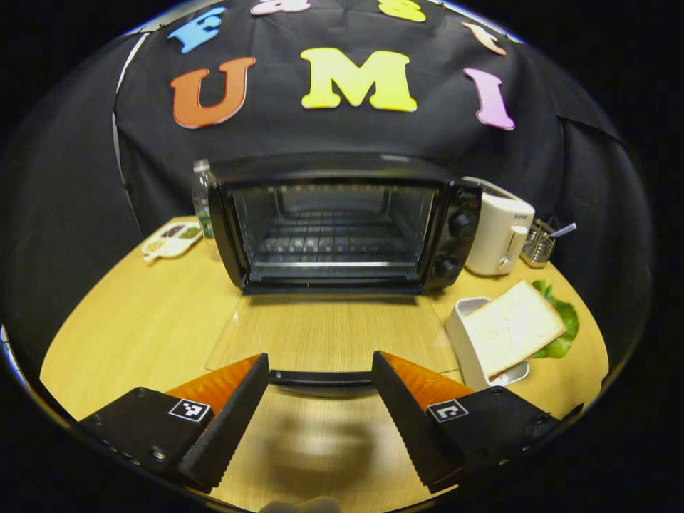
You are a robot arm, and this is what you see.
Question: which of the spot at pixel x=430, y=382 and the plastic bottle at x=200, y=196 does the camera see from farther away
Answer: The plastic bottle at x=200, y=196

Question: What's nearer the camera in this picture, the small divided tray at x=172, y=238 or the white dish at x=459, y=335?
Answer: The white dish

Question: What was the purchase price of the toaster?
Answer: The photo cannot show its price.

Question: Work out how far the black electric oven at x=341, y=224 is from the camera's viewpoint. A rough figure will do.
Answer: 0.42 m

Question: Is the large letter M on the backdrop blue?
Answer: No, the large letter M is yellow.

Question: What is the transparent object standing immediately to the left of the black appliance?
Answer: It is a plastic bottle.

